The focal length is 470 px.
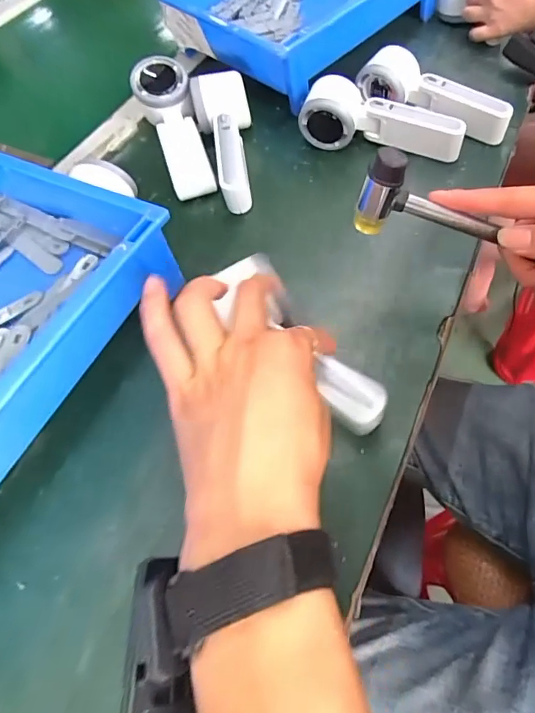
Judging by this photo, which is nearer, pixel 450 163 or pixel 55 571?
pixel 55 571

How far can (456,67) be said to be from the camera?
0.50 m

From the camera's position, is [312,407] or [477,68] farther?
[477,68]

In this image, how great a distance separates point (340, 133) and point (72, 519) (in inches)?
15.73

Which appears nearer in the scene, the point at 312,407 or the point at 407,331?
the point at 312,407

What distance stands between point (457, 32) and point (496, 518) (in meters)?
0.59

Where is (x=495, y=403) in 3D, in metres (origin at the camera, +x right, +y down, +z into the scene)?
(0.264, 0.051, 0.505)

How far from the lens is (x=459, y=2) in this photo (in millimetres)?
499

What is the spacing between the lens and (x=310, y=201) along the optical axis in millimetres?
445

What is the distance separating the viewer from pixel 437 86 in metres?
0.42

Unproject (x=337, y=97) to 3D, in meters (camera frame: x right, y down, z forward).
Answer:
(0.076, -0.275, 0.451)

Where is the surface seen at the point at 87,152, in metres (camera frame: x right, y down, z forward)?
(-0.194, -0.235, 0.537)

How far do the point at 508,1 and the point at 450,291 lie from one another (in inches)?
14.69

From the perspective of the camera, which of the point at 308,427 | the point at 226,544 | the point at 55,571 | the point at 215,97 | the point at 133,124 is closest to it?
the point at 226,544

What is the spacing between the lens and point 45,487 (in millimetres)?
375

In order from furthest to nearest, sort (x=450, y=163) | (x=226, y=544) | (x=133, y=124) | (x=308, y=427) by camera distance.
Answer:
1. (x=133, y=124)
2. (x=450, y=163)
3. (x=308, y=427)
4. (x=226, y=544)

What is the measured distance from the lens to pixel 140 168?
50.0 cm

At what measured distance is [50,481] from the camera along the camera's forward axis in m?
0.38

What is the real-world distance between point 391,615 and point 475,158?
444 mm

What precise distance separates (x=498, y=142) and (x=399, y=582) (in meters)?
0.58

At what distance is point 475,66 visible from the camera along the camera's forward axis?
0.49 metres

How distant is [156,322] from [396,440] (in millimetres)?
185

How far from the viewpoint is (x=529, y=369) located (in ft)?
3.07
